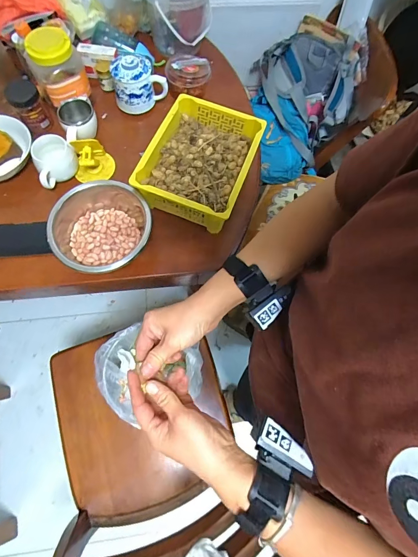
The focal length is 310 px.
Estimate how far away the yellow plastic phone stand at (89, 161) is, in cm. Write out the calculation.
Endpoints: (69, 143), (112, 177)
True span ≈ 12.6 cm
Span in pixels = √((112 - 69)² + (177 - 143)²) = 55 px
Depth = focal length × true span / span in pixels = 310 × 12.6 / 55 = 71.0 cm
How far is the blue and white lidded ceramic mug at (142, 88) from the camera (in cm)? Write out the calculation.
Endpoints: (137, 53), (137, 115)
True span ≈ 16.0 cm
Span in pixels = 115 - 53 = 62 px
Depth = focal length × true span / span in pixels = 310 × 16.0 / 62 = 80.0 cm
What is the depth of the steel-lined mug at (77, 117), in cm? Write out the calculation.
Endpoints: (77, 97), (77, 139)
True span ≈ 10.2 cm
Span in pixels = 139 - 97 = 42 px
Depth = focal length × true span / span in pixels = 310 × 10.2 / 42 = 75.3 cm
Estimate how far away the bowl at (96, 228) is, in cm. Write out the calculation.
Endpoints: (46, 227), (152, 227)
True span ≈ 21.9 cm
Span in pixels = 152 - 46 = 106 px
Depth = focal length × true span / span in pixels = 310 × 21.9 / 106 = 64.0 cm
